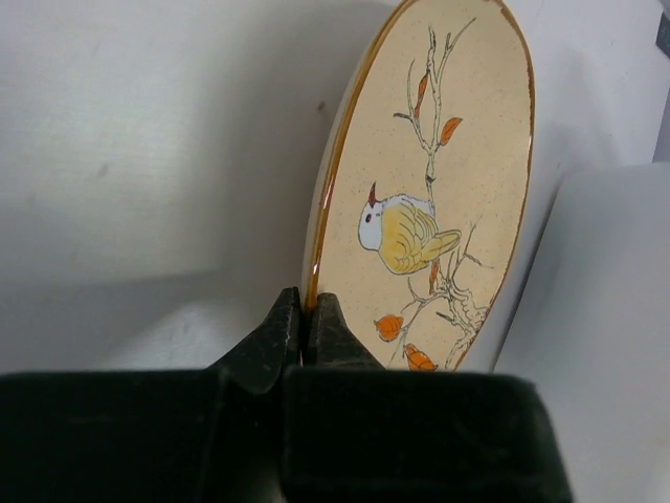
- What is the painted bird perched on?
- A branch.
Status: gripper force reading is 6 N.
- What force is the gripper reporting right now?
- The gripper is reporting a force of 6 N.
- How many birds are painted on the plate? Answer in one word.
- One
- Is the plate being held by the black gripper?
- Yes, the black gripper is holding the plate by its edge.
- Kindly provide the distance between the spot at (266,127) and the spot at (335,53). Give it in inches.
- Approximately 1.8 in
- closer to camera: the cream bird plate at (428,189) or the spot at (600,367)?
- The cream bird plate at (428,189)
